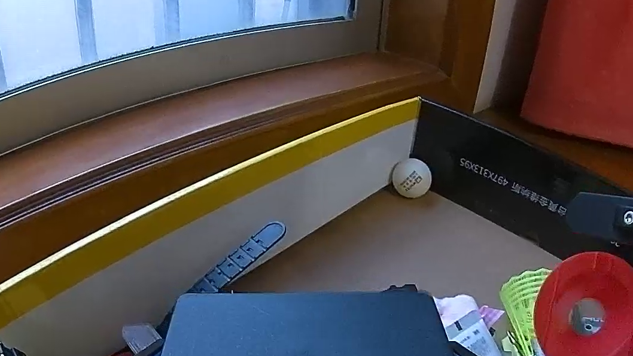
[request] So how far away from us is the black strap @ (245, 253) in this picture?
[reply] Looks like 281 mm.
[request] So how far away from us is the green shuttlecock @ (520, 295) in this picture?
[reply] Looks like 296 mm.
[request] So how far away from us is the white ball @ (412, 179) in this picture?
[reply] Looks like 435 mm.
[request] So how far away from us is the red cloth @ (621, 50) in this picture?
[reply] Looks like 523 mm.
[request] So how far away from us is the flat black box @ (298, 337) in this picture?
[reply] Looks like 115 mm.
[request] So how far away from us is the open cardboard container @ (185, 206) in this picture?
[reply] Looks like 281 mm.
